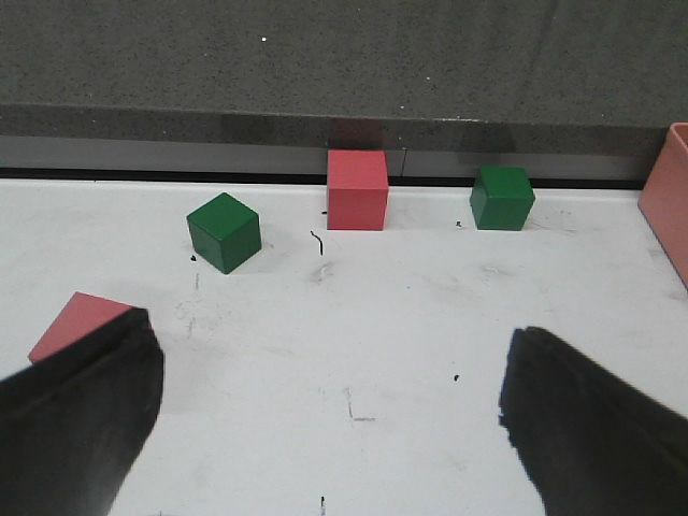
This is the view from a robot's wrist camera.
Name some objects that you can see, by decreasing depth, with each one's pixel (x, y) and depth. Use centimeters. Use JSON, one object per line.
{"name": "green cube", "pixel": [501, 198], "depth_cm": 53.0}
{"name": "red cube", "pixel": [358, 187], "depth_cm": 51.2}
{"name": "green cube", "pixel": [226, 232], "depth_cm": 47.9}

